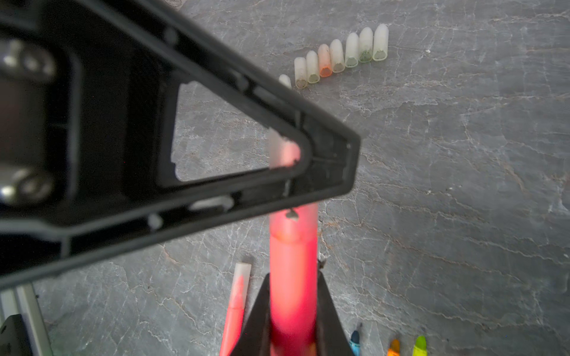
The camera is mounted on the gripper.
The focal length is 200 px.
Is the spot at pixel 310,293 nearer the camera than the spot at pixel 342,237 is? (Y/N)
Y
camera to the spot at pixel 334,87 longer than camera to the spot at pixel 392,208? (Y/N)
Y
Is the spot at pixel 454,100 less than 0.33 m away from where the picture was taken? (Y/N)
Y
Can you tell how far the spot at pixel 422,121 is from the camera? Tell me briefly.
Its depth is about 0.193 m.
